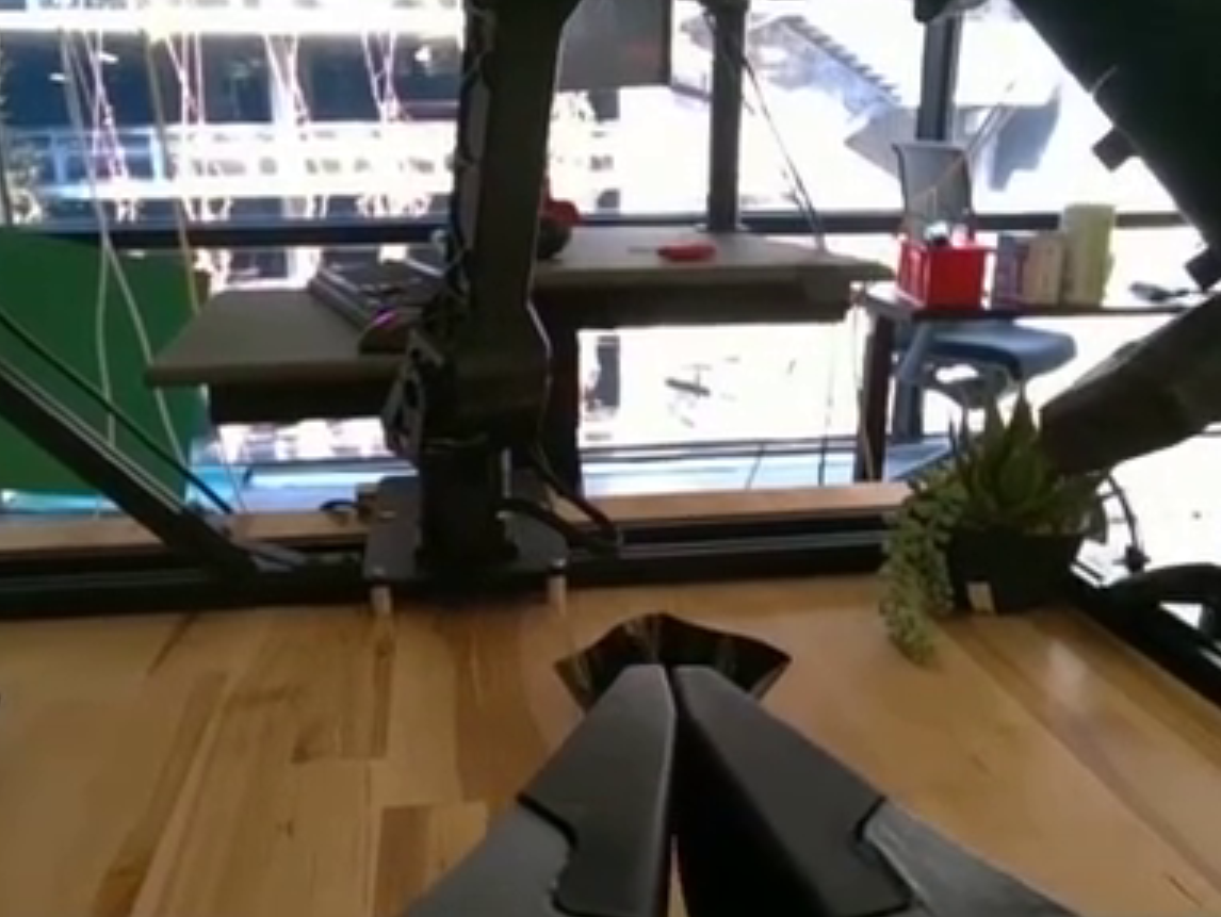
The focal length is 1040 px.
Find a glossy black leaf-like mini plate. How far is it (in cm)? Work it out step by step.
Location: (660, 640)
Edge pixels: (557, 662), (784, 653)
Apparent span = √((784 - 557)² + (662 - 653)²) = 227 px
Actual span ≈ 11.8 cm
Depth = focal length × actual span / apparent span = 1040 × 11.8 / 227 = 54.1 cm
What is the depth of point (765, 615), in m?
0.62
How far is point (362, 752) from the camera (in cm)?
48.3
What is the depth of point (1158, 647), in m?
0.56
